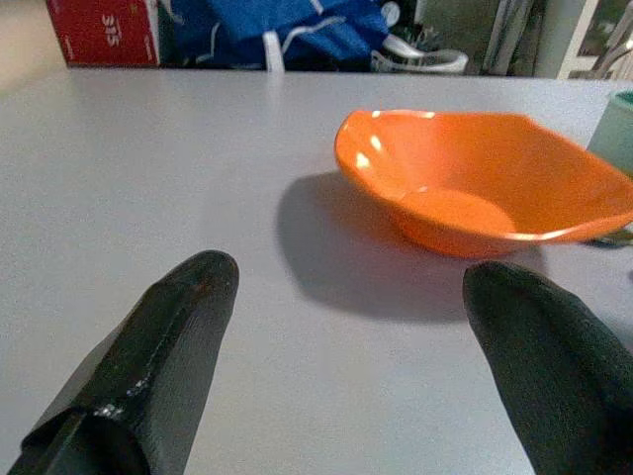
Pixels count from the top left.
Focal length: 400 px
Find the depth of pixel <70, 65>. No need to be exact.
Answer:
0.67 m.
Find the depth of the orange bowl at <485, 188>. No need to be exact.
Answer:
0.32 m.
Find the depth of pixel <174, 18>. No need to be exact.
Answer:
0.68 m.
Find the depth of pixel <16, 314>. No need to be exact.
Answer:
0.20 m.
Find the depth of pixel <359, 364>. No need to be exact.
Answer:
0.19 m.
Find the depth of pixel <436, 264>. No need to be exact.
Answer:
0.25 m.
